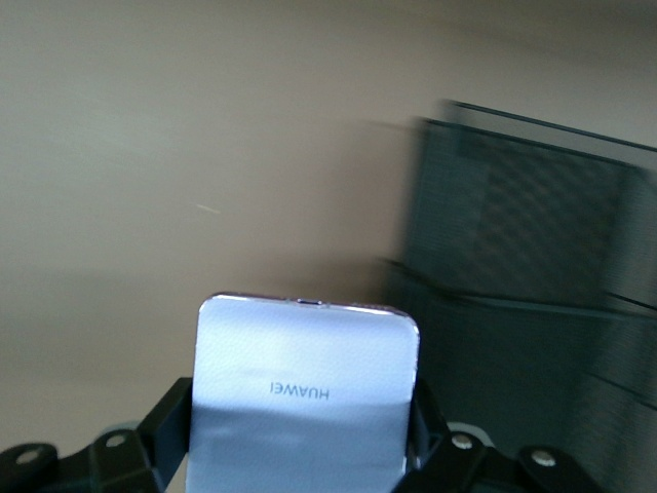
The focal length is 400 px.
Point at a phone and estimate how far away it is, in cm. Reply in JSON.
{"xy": [302, 392], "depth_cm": 13.1}
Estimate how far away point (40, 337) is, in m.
0.339
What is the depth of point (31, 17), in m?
0.310
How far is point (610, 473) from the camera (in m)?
0.377
